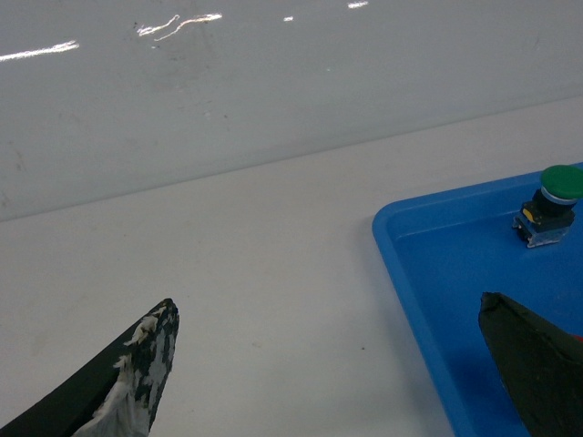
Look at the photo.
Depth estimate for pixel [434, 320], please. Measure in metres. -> about 0.320 m
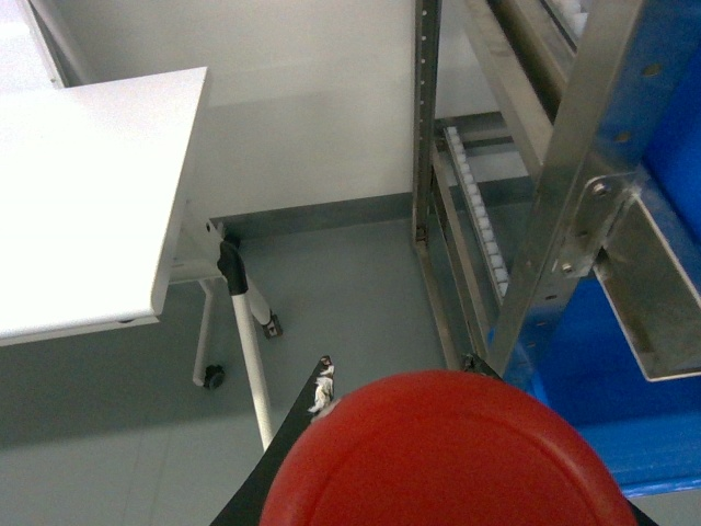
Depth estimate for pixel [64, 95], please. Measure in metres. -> about 0.709 m
